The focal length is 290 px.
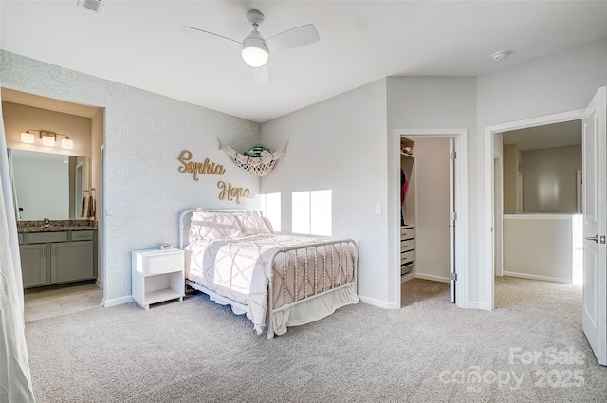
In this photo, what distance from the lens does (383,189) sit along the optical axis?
3475mm

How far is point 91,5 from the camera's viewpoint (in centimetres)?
219

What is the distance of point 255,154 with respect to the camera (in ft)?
15.8

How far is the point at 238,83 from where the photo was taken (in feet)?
11.8

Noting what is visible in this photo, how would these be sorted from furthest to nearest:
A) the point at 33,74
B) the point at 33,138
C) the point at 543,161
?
1. the point at 543,161
2. the point at 33,138
3. the point at 33,74

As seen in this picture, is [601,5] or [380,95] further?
[380,95]

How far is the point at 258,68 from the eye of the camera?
8.42 feet

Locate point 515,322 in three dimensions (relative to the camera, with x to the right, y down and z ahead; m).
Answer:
(2.18, 1.25, 2.95)

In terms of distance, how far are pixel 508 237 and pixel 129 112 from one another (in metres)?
6.38

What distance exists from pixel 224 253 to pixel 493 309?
3.15 metres

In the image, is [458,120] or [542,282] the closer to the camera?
[458,120]

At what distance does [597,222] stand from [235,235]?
3.79 meters

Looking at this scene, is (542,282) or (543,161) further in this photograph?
(543,161)

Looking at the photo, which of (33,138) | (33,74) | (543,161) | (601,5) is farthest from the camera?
(543,161)

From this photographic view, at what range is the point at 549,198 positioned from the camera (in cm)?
669

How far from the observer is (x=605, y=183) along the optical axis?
219cm

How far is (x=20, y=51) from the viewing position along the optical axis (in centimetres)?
291

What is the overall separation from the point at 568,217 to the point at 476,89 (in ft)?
9.65

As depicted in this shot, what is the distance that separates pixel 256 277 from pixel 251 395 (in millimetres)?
1021

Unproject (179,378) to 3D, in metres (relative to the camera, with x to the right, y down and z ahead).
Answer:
(-0.87, 1.24, 2.01)

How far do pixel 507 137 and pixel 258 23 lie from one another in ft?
18.2

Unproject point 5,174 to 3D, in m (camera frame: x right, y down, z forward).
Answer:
(-1.22, -0.11, 1.17)

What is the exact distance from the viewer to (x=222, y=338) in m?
2.61
